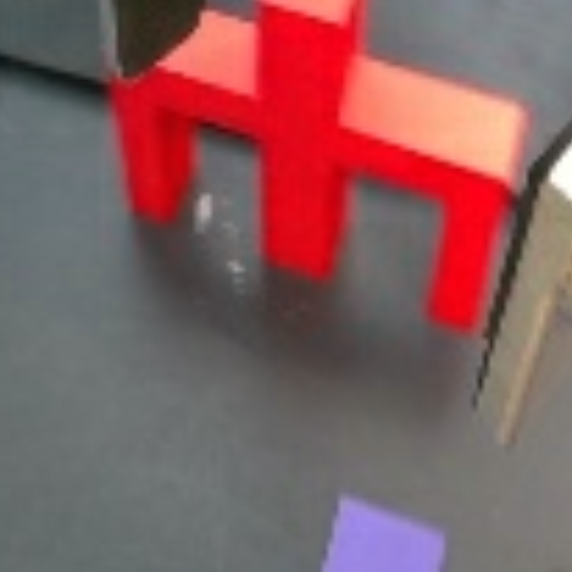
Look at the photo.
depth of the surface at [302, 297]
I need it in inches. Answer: About 14.3 in.
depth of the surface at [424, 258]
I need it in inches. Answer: About 14.7 in.
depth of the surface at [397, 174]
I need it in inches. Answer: About 12.6 in.
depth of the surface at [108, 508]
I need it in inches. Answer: About 12.4 in.
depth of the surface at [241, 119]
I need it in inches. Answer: About 13.0 in.
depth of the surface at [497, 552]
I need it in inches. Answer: About 12.2 in.
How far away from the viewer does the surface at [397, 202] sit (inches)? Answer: 15.3 in, roughly.
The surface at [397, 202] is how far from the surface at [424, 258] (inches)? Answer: ~1.0 in
